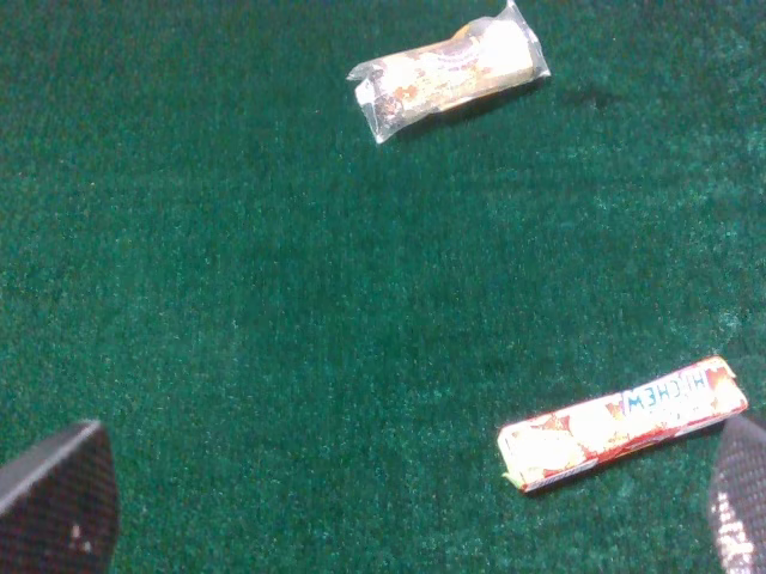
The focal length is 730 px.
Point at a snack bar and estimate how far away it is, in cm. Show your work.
Pixel: (449, 68)
Endpoints: (362, 108), (535, 35)
Span in pixels = √((535 − 362)² + (108 − 35)²) = 188 px
True span ≈ 13.2 cm
Distance from the camera = focal length × true span ÷ span in pixels = 730 × 13.2 ÷ 188 = 51.3 cm
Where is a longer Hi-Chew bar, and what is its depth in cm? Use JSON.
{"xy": [622, 421], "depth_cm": 35.8}
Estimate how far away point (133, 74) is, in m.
0.487
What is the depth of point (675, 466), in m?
0.365
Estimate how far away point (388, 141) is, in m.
0.466
